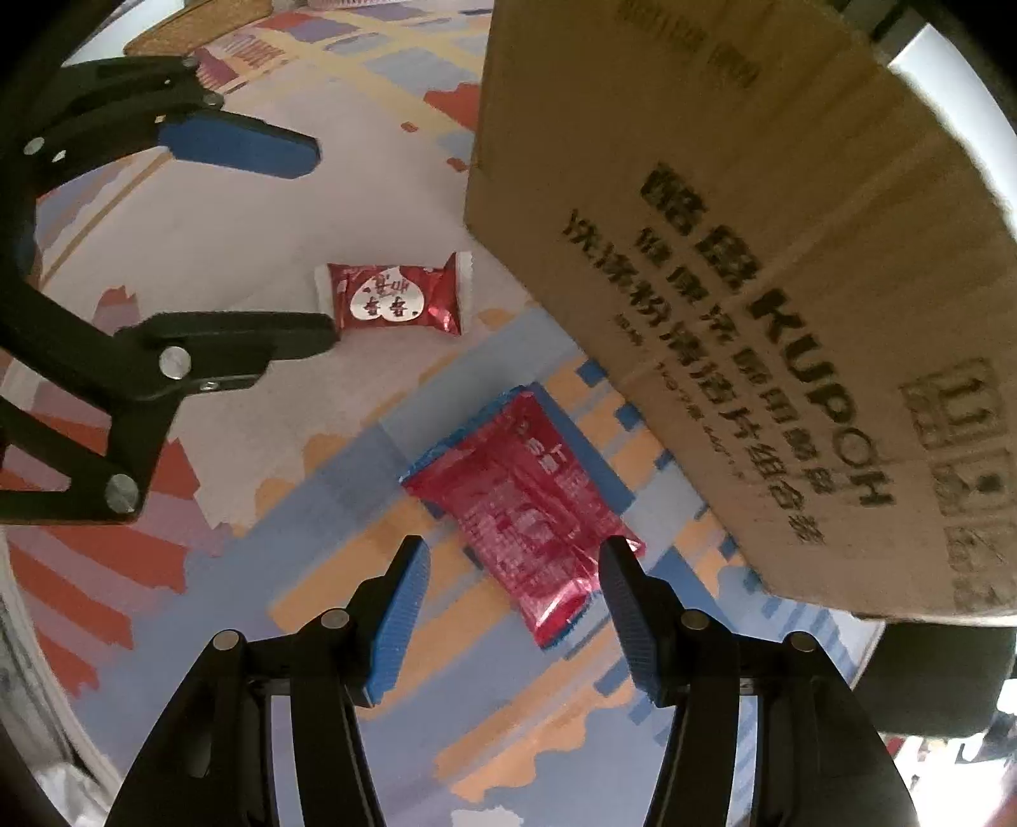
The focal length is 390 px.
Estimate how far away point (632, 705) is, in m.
0.131
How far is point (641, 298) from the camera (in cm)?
10.7
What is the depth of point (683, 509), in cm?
15.2
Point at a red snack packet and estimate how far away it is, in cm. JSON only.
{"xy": [531, 512], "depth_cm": 12.4}
